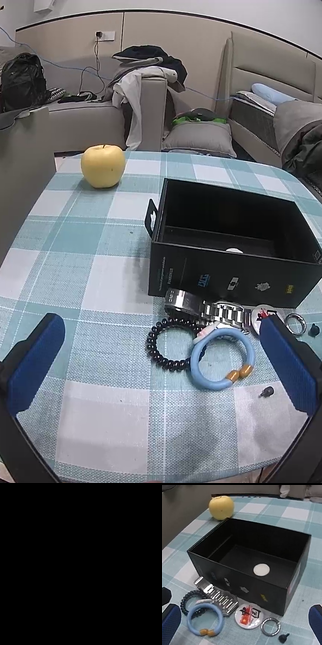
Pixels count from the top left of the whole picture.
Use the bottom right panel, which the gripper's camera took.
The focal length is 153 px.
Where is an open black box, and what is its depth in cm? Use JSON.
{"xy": [251, 560], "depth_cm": 30.5}
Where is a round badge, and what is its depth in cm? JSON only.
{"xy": [248, 616], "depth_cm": 21.4}
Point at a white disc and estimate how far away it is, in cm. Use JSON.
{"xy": [261, 570], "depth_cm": 28.1}
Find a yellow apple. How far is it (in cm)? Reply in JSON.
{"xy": [221, 507], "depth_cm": 40.4}
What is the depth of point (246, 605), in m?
0.228
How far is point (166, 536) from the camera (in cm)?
46.0
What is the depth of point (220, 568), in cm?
21.3
